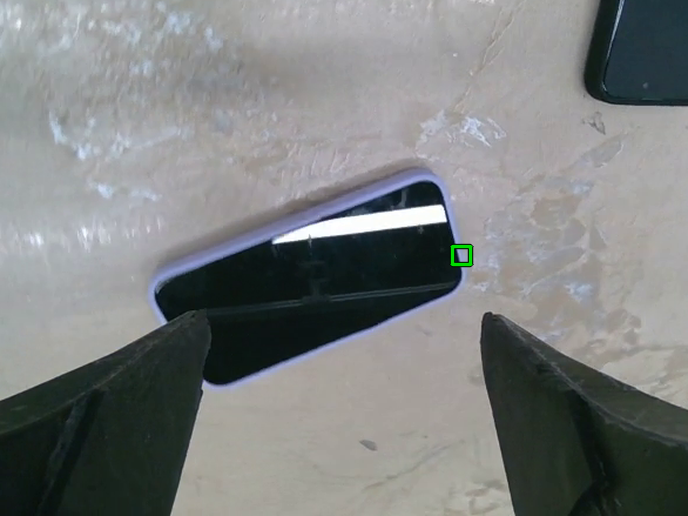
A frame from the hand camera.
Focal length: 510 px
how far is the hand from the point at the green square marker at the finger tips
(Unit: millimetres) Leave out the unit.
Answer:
140
